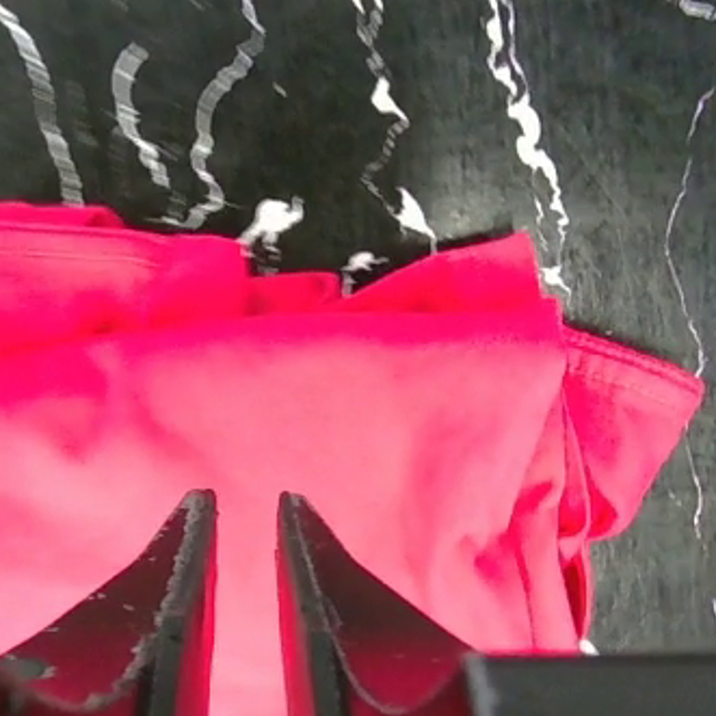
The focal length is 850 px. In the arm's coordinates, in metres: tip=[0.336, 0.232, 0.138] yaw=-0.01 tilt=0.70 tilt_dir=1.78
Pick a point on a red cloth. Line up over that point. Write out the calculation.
Red cloth: pixel (468, 438)
Spot straight below the gripper: (300, 419)
Offset right in the image: about 0.043 m
Offset up in the image: about -0.003 m
Image right, in the arm's axes = (cos(yaw), sin(yaw)) = (cos(-0.01), sin(-0.01)) = (1.000, -0.010)
Image up, in the arm's axes = (-sin(yaw), cos(yaw)) = (0.010, 1.000)
Move = offset right * image right + offset up * image up = 0.043 * (1.000, -0.010) + (-0.003) * (0.010, 1.000) = (0.043, -0.003) m
Target = tip + move = (0.336, 0.232) + (0.043, -0.003) = (0.379, 0.229) m
Length of the move = sqrt(0.043^2 + (-0.003)^2) = 0.043 m
Lined up before the move (within 0.02 m)? 0.043 >= 0.02, so no
